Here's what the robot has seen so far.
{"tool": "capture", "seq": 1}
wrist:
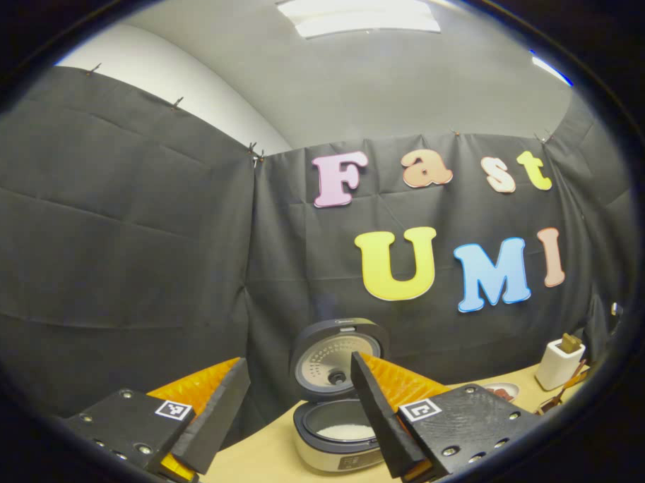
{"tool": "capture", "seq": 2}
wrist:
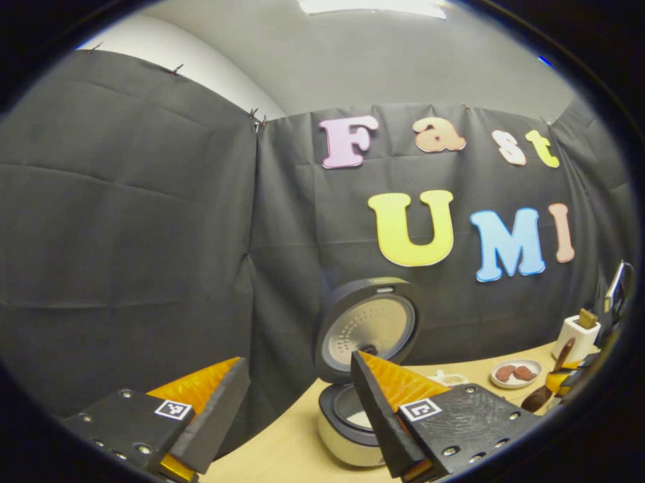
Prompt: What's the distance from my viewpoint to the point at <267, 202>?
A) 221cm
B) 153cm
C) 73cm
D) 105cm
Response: D)

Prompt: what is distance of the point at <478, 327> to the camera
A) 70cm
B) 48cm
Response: A)

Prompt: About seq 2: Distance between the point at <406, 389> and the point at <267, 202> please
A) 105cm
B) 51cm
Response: A)

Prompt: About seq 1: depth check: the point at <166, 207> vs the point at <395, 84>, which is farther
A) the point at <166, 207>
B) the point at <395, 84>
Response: B)

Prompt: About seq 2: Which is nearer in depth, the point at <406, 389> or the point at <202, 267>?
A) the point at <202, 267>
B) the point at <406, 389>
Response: B)

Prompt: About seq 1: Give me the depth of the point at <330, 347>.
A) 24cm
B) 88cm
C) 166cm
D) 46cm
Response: D)

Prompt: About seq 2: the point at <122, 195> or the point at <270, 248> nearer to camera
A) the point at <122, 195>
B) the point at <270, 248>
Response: A)

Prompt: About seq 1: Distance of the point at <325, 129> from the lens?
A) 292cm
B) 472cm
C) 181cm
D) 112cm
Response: A)

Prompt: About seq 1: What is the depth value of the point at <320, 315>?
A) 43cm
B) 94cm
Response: B)

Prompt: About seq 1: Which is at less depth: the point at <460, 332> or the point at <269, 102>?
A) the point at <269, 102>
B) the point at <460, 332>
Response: B)

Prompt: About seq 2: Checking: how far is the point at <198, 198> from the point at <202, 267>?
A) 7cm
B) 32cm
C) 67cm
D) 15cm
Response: B)

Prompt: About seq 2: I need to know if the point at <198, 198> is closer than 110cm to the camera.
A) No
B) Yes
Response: B)

